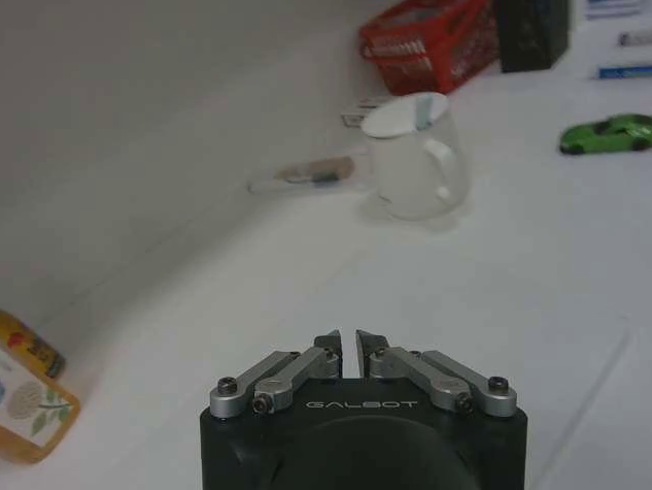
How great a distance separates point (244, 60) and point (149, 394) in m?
0.458

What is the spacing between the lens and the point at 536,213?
1.140ft

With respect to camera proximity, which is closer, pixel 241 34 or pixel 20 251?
pixel 20 251

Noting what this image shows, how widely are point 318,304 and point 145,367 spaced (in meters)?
0.172

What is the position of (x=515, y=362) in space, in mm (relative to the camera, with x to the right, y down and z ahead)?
(117, 72, 247)

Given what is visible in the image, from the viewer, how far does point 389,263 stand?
0.360 meters

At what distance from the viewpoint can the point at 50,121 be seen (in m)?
0.464

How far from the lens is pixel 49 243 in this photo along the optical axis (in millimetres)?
492

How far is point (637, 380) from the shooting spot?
217 millimetres

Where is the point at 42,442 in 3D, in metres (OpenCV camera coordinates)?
(-0.231, 0.160, 0.327)

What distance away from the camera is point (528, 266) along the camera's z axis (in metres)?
0.304

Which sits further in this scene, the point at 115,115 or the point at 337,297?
the point at 115,115

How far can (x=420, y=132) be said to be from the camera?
34.9cm

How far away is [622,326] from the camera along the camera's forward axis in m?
0.242

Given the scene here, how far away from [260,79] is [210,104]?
0.086 m

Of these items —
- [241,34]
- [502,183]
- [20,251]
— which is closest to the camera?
[502,183]

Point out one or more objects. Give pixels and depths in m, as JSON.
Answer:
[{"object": "white mug", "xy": [414, 155], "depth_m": 0.361}, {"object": "red basket", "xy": [435, 41], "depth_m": 0.562}, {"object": "car", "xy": [607, 133], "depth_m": 0.373}]

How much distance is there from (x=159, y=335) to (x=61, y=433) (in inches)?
4.33
